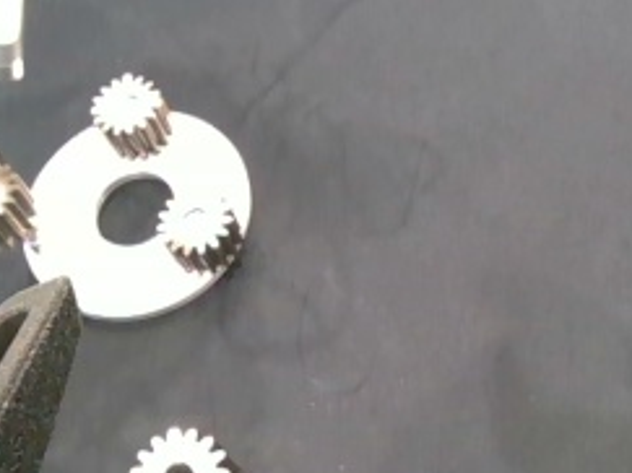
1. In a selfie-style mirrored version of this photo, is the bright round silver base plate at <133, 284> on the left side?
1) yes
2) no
2) no
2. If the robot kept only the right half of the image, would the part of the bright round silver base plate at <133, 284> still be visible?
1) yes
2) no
2) no
